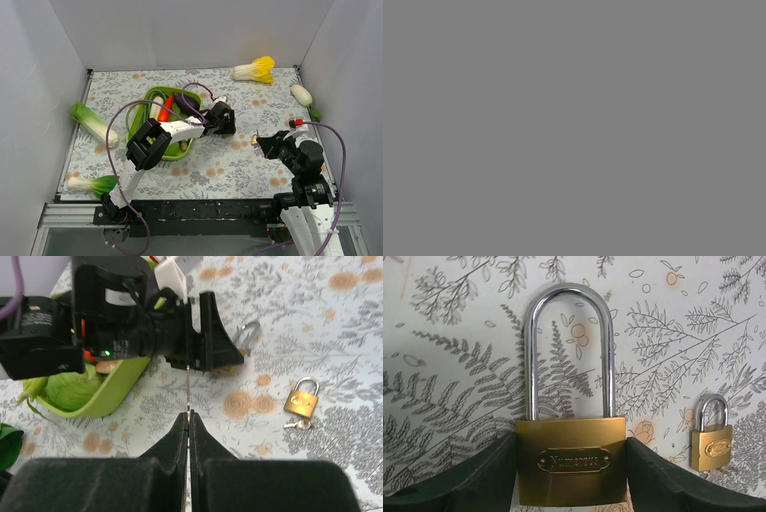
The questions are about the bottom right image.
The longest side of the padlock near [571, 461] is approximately 115 millimetres.
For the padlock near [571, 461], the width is 46 millimetres.
